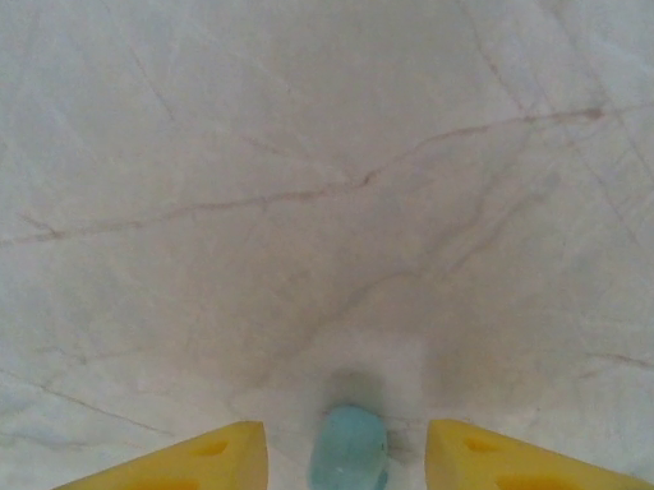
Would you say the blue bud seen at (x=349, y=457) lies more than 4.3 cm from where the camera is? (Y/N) Y
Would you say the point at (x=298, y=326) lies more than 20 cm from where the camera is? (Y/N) N
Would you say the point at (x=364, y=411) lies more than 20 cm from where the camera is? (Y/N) N
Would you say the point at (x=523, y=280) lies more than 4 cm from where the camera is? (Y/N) Y
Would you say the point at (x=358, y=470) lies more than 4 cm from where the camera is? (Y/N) Y
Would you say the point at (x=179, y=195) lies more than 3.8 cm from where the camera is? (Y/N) Y
